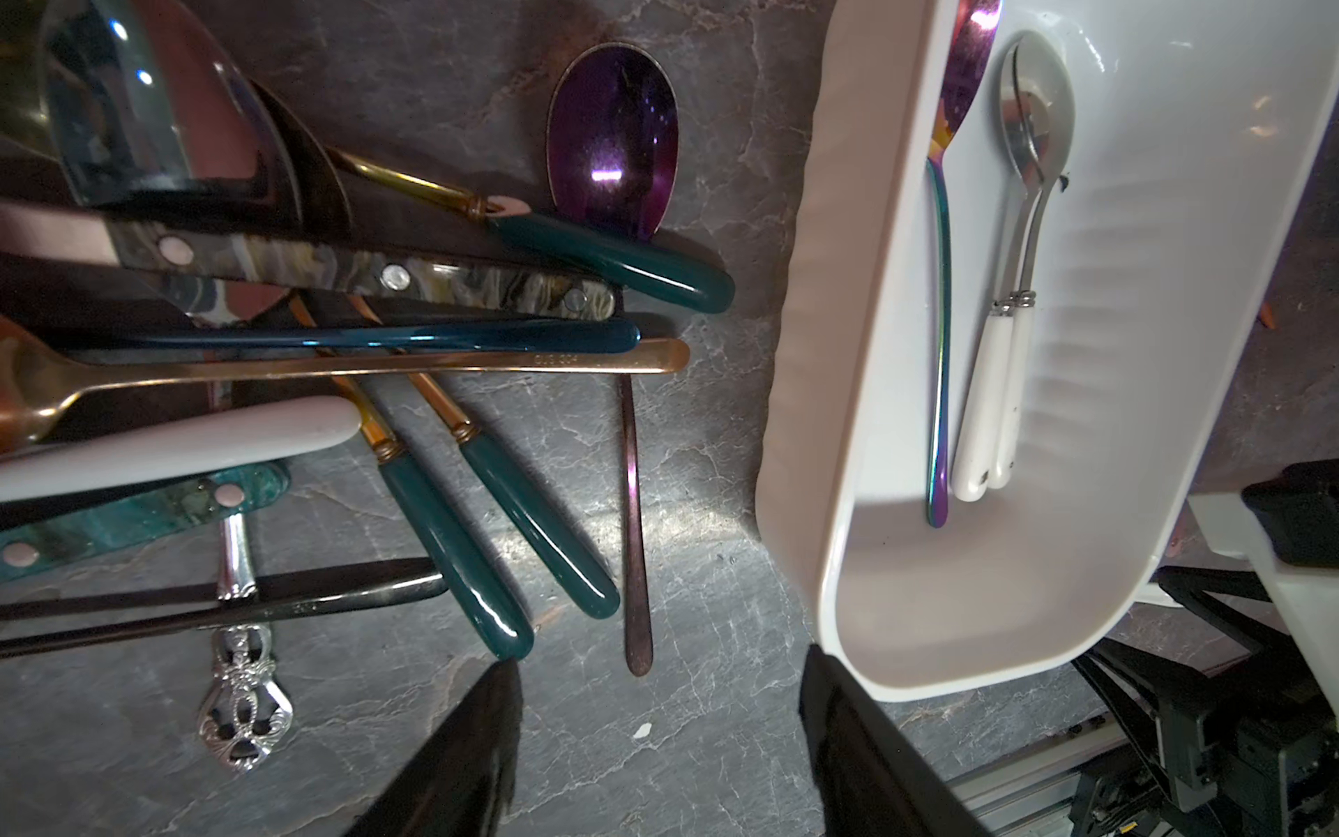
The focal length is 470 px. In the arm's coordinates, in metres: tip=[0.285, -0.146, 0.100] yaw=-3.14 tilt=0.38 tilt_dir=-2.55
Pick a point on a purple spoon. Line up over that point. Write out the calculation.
Purple spoon: pixel (611, 109)
Spot straight below the gripper: (591, 498)
Offset right in the picture ≈ 0.005 m
Offset up in the picture ≈ 0.115 m
Picture right, in the arm's axes = (cos(yaw), sin(yaw)) = (cos(-3.14), sin(-3.14)) = (-1.000, -0.002)
Picture up, in the arm's axes = (-sin(yaw), cos(yaw)) = (0.002, -1.000)
Move = offset right × picture right + offset up × picture up = 0.005 × (-1.000, -0.002) + 0.115 × (0.002, -1.000) = (-0.005, -0.115) m
Goal = tip + move = (0.285, -0.146) + (-0.005, -0.115) = (0.280, -0.261) m
Length of the move = √((-0.005)² + (-0.115)²) = 0.115 m
Lined up before moving (within 0.02 m)? 0.115 ≥ 0.02, so no
